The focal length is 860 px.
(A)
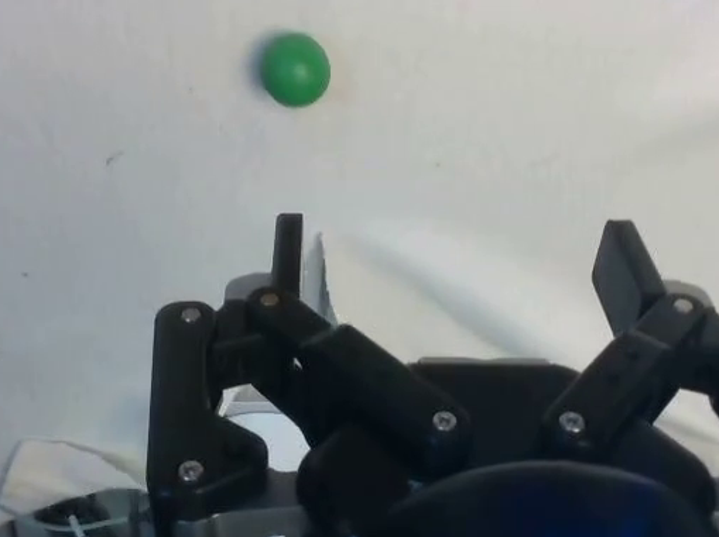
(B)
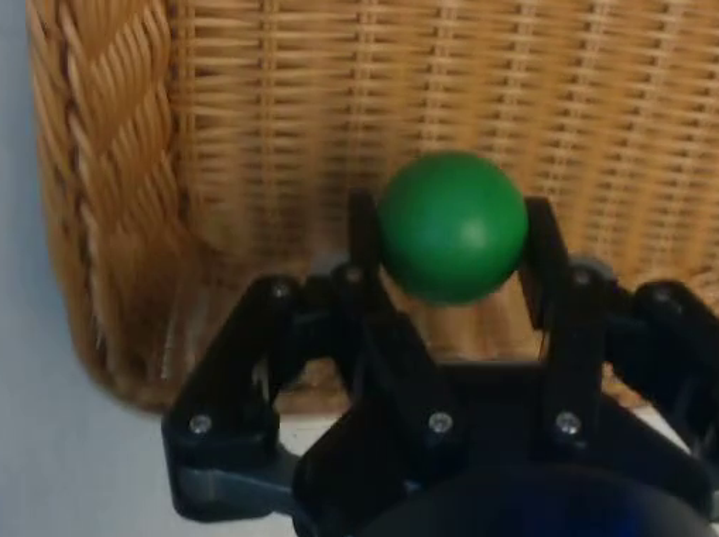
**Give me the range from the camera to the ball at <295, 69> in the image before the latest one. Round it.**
About 20 inches

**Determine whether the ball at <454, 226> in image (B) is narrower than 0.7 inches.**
No

